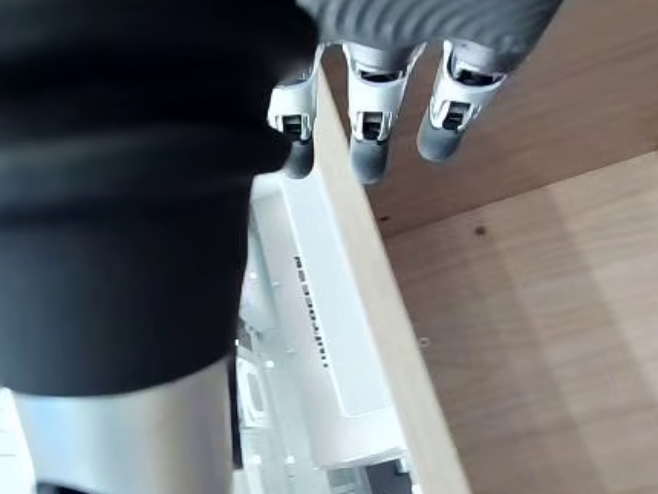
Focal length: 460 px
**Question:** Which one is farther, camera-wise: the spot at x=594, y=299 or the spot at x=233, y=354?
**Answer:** spot at x=594, y=299

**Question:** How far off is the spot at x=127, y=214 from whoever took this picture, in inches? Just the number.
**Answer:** 2

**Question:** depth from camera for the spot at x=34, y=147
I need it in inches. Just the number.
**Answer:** 2

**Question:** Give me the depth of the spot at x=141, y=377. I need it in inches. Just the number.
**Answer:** 2

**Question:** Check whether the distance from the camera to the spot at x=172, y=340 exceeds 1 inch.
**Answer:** yes

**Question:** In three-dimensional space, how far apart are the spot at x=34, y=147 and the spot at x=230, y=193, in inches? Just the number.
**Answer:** 1

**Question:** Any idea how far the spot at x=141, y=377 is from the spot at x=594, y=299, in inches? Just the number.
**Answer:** 17

